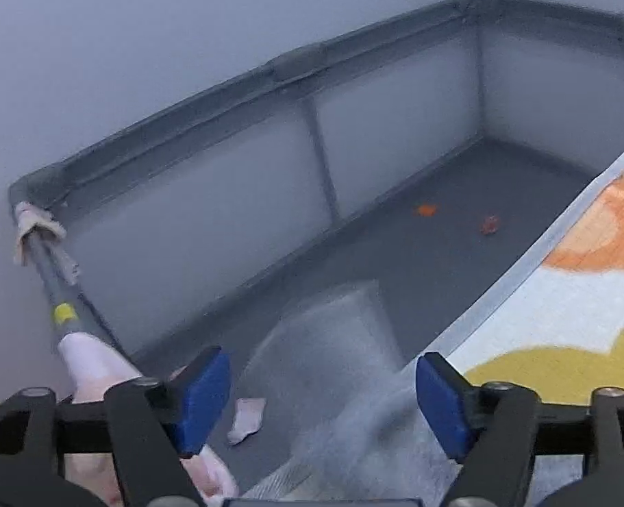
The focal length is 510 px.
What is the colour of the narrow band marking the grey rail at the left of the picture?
Yellow

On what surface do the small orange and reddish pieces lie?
On the dark grey floor

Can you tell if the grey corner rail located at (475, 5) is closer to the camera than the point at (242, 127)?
nope

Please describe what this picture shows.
A gripper with blue pads is positioned over a grey, low-walled enclosure containing a few small scraps and a colourfully patterned cloth or mat with a grey border.

